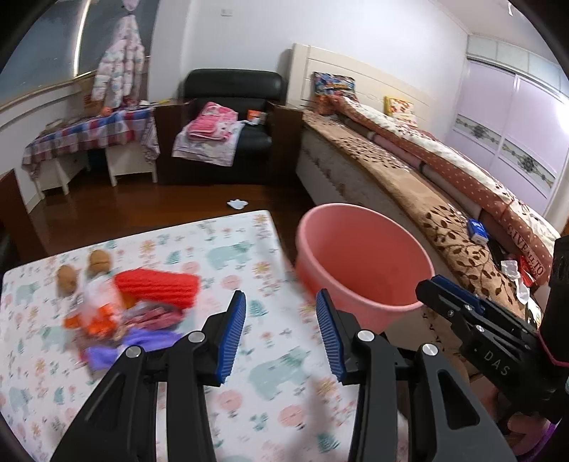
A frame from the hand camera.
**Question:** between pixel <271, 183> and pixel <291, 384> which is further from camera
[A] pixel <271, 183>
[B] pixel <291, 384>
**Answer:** A

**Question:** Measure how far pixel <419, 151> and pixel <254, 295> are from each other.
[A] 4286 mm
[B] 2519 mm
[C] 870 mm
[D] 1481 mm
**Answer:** C

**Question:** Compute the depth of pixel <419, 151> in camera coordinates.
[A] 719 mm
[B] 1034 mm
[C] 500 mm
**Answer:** A

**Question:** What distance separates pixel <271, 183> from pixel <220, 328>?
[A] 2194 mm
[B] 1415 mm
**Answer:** B

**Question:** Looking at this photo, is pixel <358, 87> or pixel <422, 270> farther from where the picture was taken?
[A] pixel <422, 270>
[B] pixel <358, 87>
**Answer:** B

